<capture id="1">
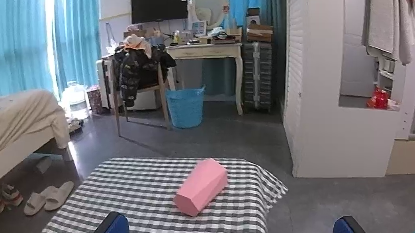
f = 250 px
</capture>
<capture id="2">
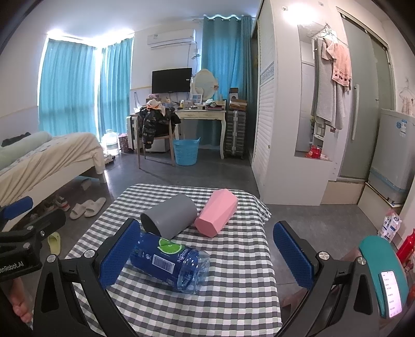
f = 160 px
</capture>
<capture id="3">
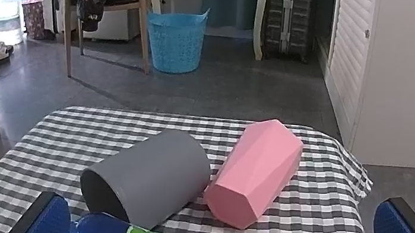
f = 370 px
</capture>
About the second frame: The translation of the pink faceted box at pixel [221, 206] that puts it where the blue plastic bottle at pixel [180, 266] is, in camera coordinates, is 60 millimetres to the left, 51 millimetres down and 139 millimetres back.
